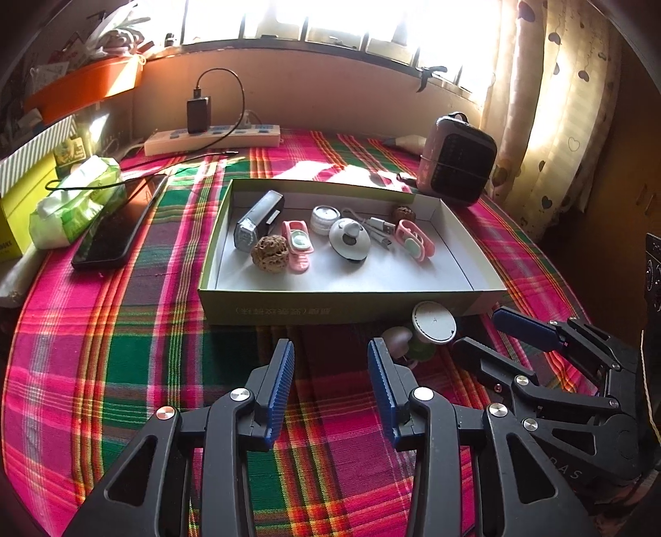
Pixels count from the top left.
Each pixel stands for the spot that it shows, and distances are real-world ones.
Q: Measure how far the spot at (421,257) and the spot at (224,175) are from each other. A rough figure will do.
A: I'd say 10 in.
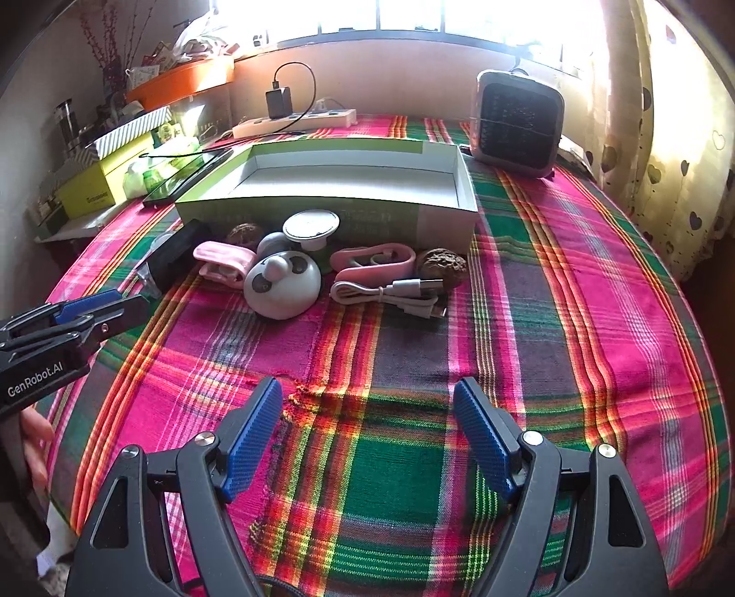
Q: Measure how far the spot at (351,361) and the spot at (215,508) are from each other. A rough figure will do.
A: I'd say 4 in.
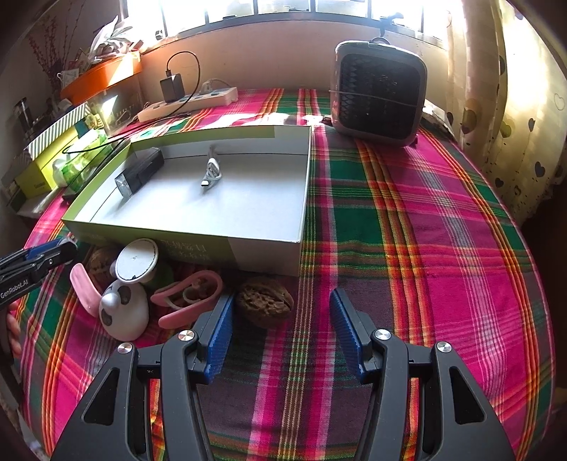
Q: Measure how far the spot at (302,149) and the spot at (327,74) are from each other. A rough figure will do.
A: I'd say 15 in.
